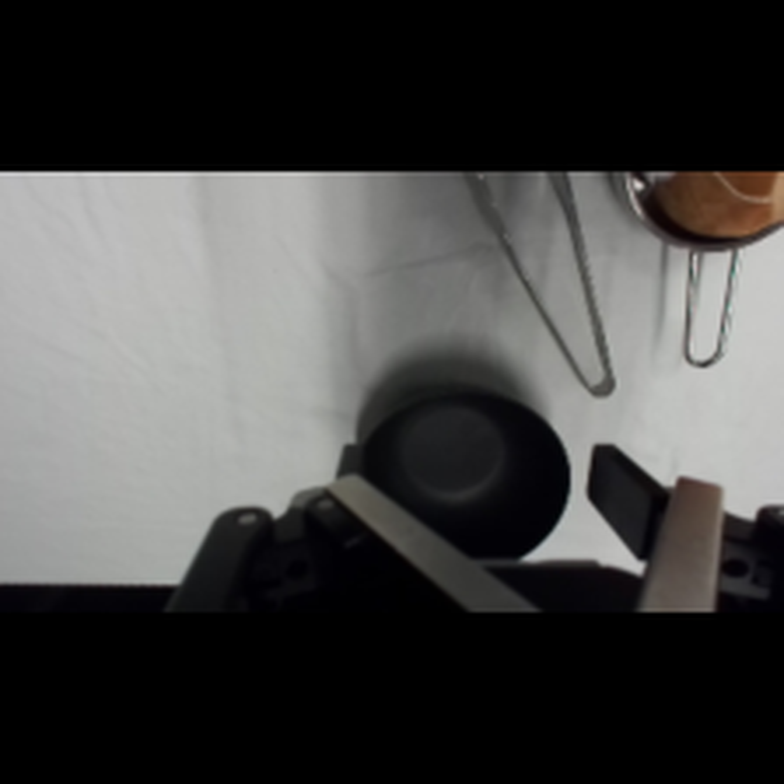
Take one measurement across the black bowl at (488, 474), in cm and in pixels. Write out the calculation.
Physical span ≈ 15.8 cm
Edges: (400, 411), (553, 522)
Apparent span = √((553 - 400)² + (522 - 411)²) = 189 px
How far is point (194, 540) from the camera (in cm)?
44.5
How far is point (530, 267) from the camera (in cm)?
33.1
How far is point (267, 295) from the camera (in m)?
0.345
